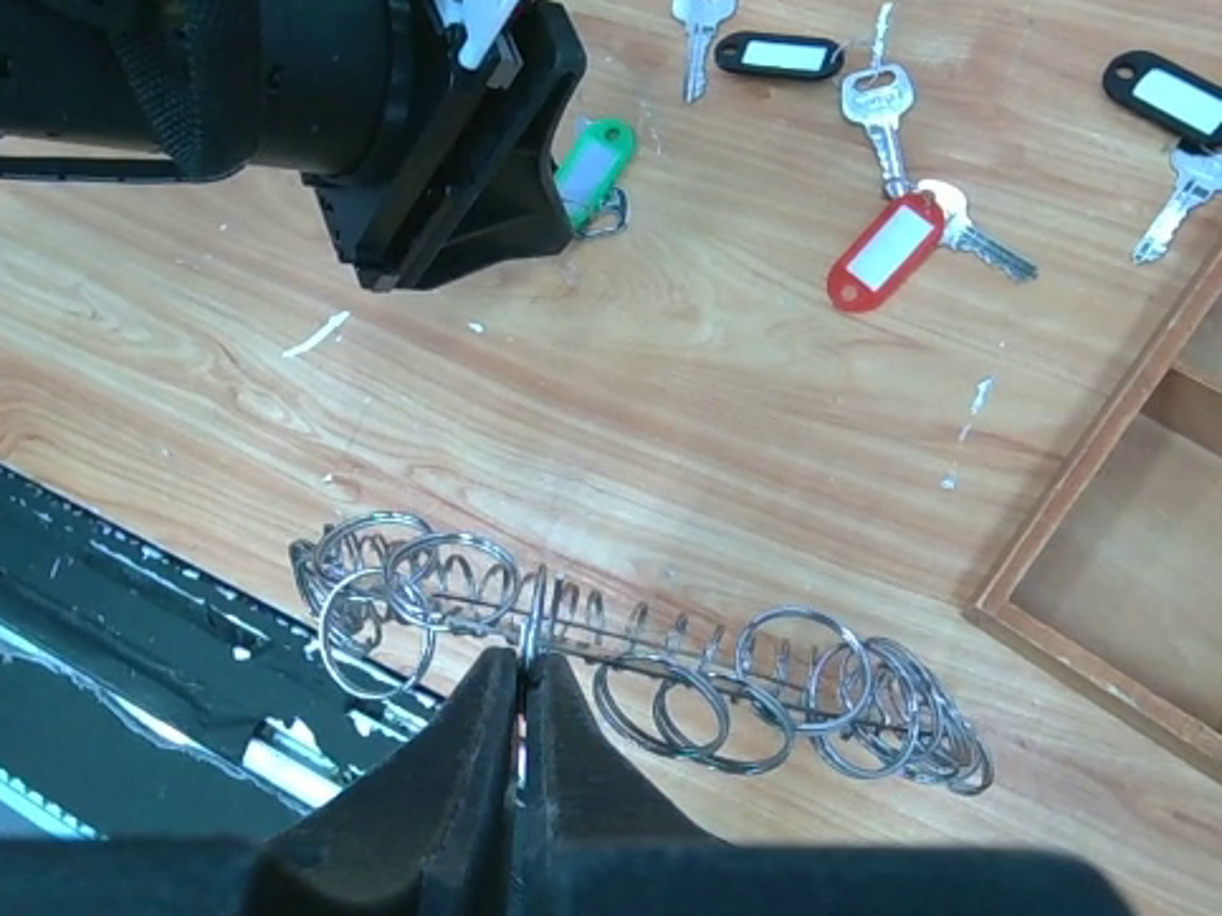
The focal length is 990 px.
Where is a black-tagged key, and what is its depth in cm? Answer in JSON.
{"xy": [1195, 110], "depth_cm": 32.6}
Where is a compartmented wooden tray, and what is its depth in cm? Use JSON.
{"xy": [1195, 568], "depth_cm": 31.2}
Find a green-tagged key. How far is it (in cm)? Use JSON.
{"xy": [588, 175], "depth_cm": 38.5}
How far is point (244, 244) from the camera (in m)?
0.430
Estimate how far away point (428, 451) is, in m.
0.395
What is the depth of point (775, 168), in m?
0.369
